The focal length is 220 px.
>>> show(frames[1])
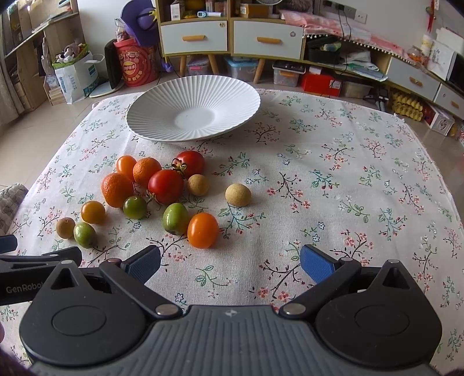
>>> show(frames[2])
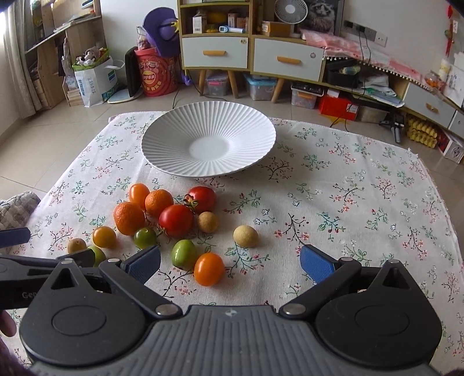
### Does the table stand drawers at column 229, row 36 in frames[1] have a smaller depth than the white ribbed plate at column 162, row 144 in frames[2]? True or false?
false

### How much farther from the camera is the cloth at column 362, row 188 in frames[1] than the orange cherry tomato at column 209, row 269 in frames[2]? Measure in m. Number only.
0.050

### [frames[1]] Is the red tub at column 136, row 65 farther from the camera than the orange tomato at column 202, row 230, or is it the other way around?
red tub

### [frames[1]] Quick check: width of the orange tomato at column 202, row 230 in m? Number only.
0.030

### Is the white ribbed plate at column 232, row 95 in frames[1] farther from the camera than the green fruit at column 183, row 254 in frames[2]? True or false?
true

